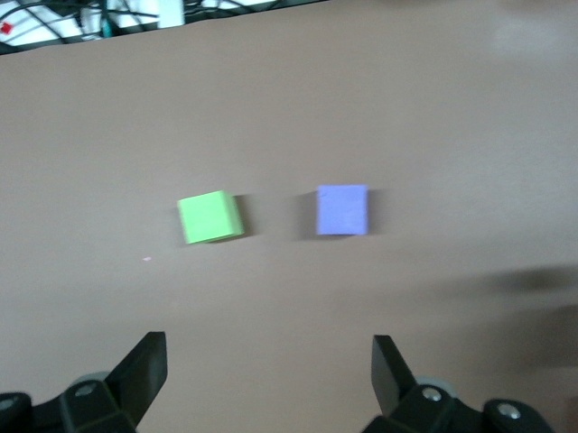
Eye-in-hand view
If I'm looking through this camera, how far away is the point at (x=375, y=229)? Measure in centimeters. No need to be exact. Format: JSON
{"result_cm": 50}
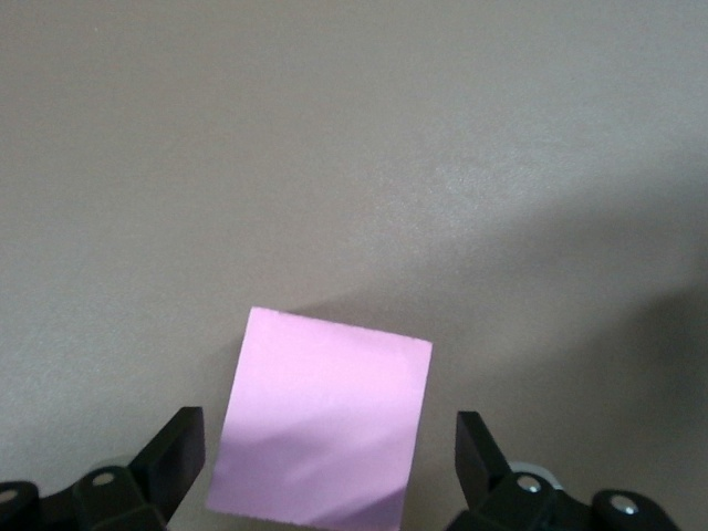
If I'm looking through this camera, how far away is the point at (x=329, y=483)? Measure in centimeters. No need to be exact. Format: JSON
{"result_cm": 13}
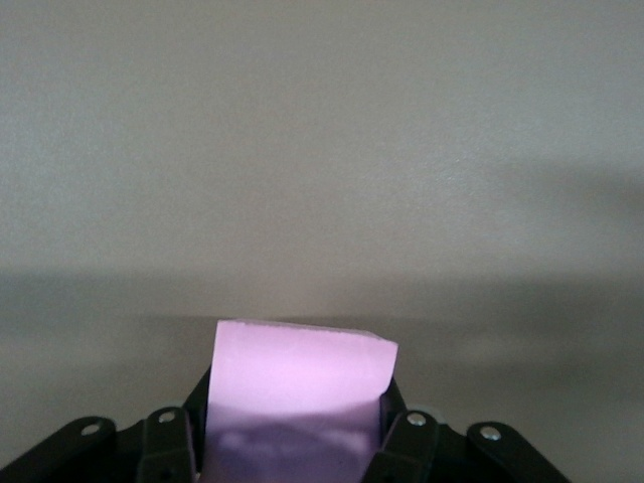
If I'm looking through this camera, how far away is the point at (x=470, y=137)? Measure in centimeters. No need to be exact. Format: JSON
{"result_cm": 21}
